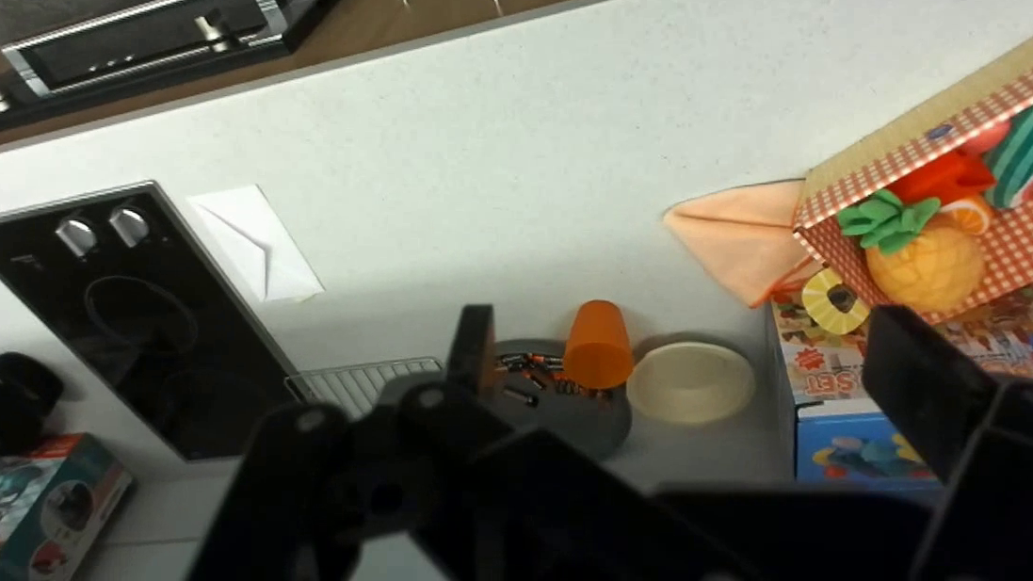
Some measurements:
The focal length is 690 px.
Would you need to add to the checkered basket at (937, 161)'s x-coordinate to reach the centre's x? no
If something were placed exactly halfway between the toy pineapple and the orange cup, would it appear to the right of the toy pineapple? no
